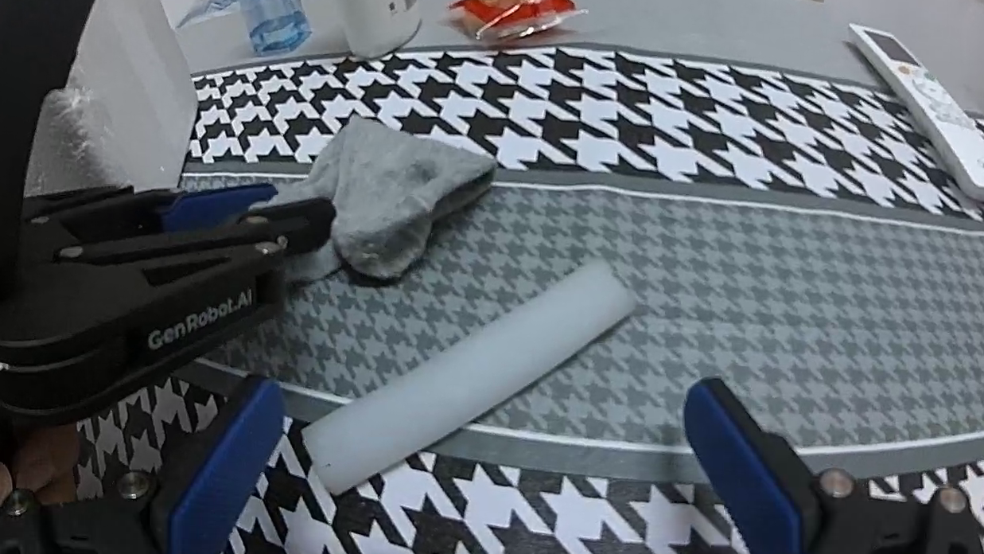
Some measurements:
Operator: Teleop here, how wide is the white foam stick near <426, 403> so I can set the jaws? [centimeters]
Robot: 2.1 centimeters
